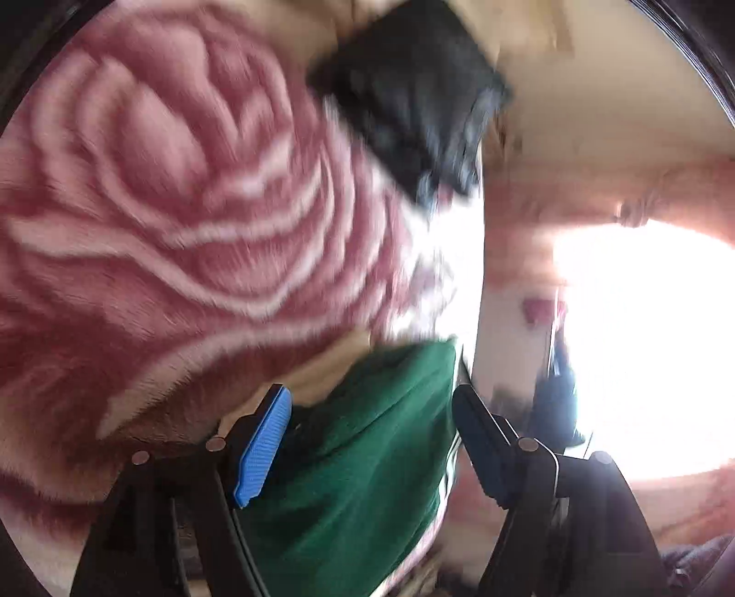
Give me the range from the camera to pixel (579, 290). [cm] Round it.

98 centimeters

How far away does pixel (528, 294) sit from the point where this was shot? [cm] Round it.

118 centimeters

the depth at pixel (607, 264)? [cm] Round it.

90 centimeters

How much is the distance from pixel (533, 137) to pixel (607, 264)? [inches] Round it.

33 inches

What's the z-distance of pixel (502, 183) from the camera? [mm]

1228 millimeters

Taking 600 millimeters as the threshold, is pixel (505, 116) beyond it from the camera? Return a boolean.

true

